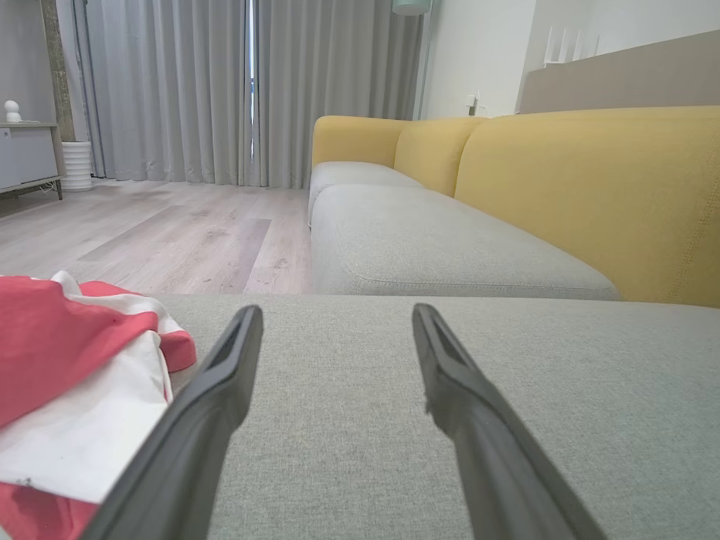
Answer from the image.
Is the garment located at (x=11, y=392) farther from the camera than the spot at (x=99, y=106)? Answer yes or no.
No.

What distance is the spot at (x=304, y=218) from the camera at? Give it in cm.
254.1

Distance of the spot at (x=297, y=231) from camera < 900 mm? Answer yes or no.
No.

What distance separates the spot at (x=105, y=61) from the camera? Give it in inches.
123.1

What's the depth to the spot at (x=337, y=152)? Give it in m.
2.829

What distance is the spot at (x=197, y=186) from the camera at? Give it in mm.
3358

